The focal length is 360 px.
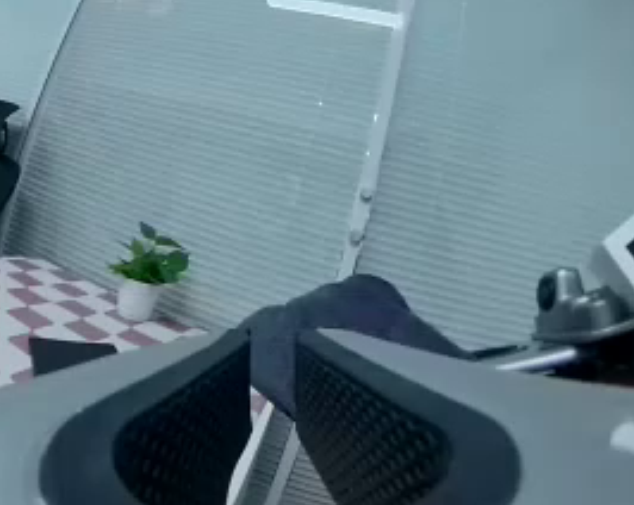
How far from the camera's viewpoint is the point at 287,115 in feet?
2.924

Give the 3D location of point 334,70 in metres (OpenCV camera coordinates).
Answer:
(0.056, -0.481, 0.876)

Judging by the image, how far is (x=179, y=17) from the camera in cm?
88.8

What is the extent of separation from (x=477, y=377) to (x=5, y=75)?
62.06 inches

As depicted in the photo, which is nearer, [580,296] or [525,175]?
[580,296]

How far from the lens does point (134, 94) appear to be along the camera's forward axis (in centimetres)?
91.1

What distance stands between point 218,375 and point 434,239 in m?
0.844

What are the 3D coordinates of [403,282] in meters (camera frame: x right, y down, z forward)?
(0.210, 0.075, 0.887)

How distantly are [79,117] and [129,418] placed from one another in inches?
47.03

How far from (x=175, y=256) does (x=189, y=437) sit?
80.6cm

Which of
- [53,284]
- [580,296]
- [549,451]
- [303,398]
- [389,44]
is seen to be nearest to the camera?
[549,451]

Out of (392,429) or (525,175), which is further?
(525,175)

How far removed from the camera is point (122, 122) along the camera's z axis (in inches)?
36.16

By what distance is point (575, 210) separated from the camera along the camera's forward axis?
0.855 metres

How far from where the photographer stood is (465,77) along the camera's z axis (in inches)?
33.54

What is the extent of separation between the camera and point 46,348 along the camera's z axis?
501 millimetres

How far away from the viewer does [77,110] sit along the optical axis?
0.925m

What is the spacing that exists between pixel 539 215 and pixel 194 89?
993 millimetres

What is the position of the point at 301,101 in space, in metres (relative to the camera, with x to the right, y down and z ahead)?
(-0.036, -0.396, 0.886)

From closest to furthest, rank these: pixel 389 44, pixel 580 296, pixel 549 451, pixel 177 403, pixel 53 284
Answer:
pixel 549 451, pixel 177 403, pixel 580 296, pixel 53 284, pixel 389 44

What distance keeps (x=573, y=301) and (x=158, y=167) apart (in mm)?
980

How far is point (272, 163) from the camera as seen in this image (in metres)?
0.901
